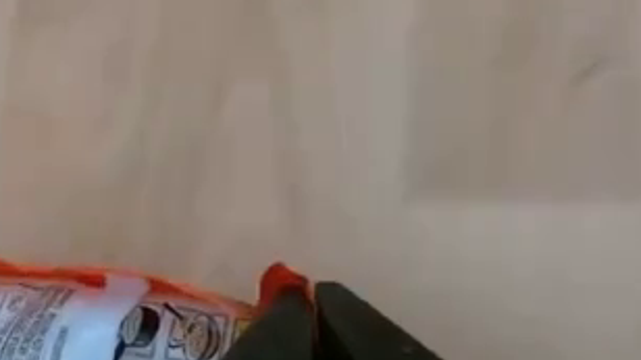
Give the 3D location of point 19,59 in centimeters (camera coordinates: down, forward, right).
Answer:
(-2.8, 15.0, -7.0)

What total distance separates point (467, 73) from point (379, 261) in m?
0.043

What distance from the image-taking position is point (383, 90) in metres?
0.145

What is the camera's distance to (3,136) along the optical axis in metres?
0.145

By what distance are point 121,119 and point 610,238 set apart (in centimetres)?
10.2

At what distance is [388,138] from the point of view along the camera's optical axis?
0.142 m

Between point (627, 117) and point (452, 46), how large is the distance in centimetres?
3.7

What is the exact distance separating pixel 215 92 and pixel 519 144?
6.4 centimetres

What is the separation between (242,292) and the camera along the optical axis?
0.443 feet

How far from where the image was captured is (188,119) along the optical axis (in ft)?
0.474

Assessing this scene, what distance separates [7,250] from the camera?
0.454 ft

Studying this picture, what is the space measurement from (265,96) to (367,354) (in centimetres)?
7.9

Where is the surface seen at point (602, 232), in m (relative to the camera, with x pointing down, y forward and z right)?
(0.010, 0.136, 0.053)

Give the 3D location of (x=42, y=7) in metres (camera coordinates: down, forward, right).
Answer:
(-0.041, 0.153, -0.066)

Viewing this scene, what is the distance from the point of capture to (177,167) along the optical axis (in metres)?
0.142

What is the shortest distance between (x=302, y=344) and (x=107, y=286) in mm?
40

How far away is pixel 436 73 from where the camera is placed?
14.5 centimetres

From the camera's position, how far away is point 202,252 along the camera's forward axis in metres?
0.137
